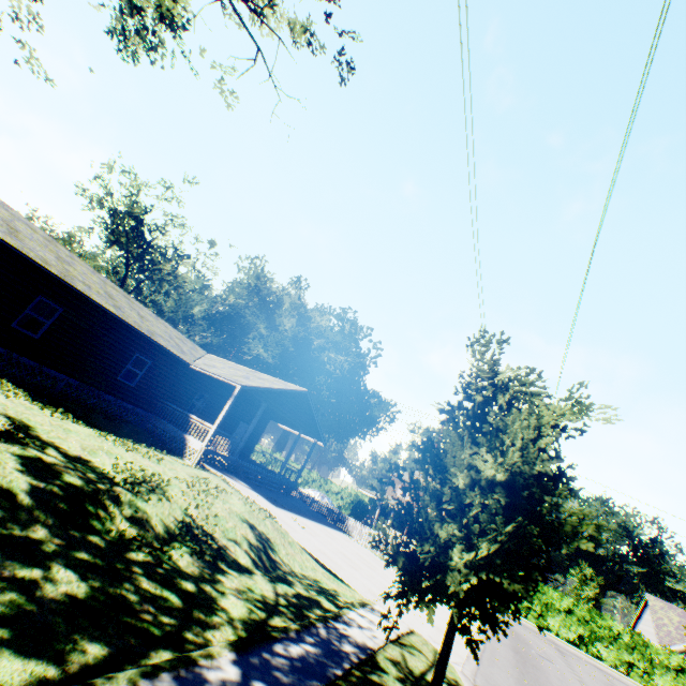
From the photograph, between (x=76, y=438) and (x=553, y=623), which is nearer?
(x=76, y=438)

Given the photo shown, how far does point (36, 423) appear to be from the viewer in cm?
909

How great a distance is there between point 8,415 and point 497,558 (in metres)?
11.2

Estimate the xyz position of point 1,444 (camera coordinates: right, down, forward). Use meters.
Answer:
(-6.89, 2.04, 6.92)

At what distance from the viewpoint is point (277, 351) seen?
68.3 m

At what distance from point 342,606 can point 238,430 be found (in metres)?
18.3

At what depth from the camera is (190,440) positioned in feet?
58.7

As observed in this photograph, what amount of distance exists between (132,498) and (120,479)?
100cm

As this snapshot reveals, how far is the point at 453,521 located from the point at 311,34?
1108 centimetres

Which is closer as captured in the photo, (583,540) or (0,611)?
(0,611)

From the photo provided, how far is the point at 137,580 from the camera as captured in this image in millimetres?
5812

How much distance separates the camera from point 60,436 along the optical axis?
916 centimetres

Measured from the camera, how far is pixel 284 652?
584cm

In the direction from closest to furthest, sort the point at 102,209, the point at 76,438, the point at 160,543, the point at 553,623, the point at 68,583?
the point at 68,583, the point at 160,543, the point at 76,438, the point at 553,623, the point at 102,209

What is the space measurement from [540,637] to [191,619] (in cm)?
3072

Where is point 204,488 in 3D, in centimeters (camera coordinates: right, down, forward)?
(-475, 497, 1174)

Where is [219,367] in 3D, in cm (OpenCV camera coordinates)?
(-796, 155, 2205)

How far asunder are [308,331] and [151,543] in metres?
64.7

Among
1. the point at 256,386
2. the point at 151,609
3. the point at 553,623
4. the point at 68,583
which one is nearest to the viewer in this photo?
the point at 68,583

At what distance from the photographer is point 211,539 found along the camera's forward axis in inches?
347

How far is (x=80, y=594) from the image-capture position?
4.79 metres

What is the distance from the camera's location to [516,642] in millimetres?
17922

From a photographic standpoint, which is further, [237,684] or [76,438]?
[76,438]
